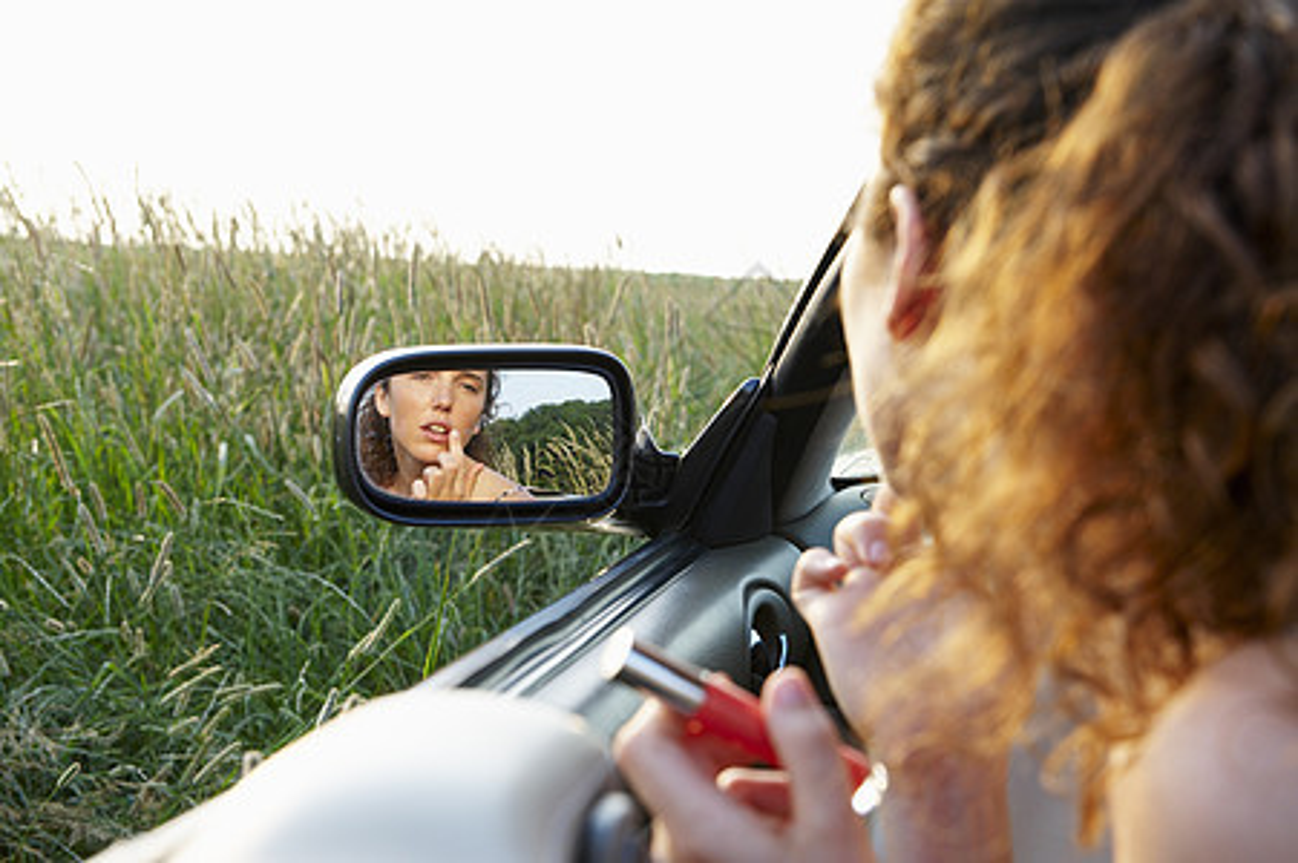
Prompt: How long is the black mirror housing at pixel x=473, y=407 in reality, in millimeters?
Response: 210 millimeters

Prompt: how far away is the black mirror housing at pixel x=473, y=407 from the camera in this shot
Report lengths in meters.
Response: 1.353 meters

